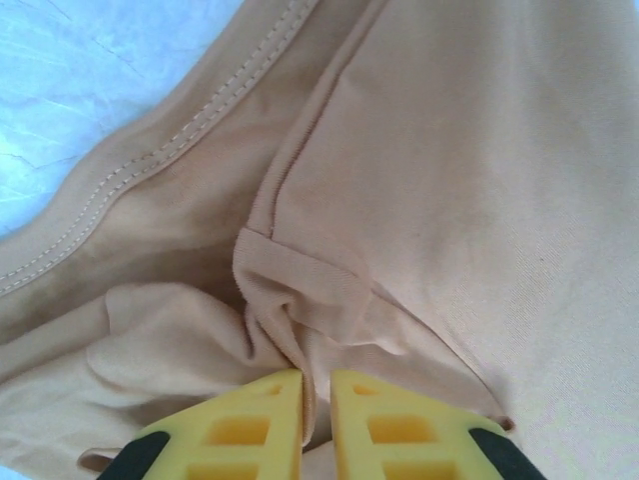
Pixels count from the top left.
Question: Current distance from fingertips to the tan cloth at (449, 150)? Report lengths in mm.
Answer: 67

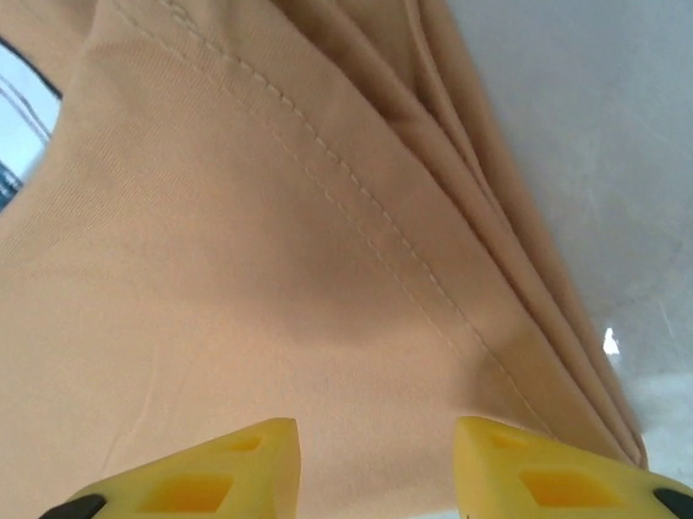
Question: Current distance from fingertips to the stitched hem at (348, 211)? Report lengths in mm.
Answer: 45

